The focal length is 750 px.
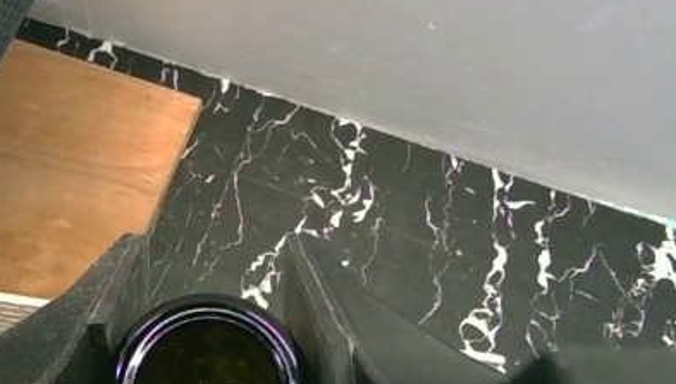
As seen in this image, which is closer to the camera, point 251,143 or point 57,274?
point 57,274

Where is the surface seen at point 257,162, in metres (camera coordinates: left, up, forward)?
(0.064, 0.023, 0.577)

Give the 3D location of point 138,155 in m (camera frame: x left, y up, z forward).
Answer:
(0.151, 0.027, 0.547)

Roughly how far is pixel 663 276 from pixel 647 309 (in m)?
0.031

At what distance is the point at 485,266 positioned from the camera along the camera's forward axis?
0.575 m

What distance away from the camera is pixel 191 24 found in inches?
22.02

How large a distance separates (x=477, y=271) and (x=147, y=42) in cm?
31.3

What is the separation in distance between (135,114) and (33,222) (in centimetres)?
11.5

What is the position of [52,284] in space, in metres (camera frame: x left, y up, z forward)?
(0.196, -0.064, 0.491)

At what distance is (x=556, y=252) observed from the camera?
592mm

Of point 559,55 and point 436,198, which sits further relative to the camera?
point 436,198

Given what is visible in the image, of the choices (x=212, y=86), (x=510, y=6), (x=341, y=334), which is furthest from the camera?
(x=212, y=86)

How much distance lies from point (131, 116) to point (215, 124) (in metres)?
0.067

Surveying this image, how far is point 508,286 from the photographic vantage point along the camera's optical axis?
1.872 ft

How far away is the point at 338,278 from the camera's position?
4.60 inches

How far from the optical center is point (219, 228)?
0.546 m

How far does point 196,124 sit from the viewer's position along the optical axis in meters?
0.581

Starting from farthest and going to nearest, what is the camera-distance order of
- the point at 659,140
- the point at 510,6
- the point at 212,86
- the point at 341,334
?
1. the point at 212,86
2. the point at 659,140
3. the point at 510,6
4. the point at 341,334

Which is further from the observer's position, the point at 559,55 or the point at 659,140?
the point at 659,140

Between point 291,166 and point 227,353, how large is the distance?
1.561 ft

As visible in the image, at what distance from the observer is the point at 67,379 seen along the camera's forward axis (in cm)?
7.9

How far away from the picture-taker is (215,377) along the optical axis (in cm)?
11.1

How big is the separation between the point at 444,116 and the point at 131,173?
242mm
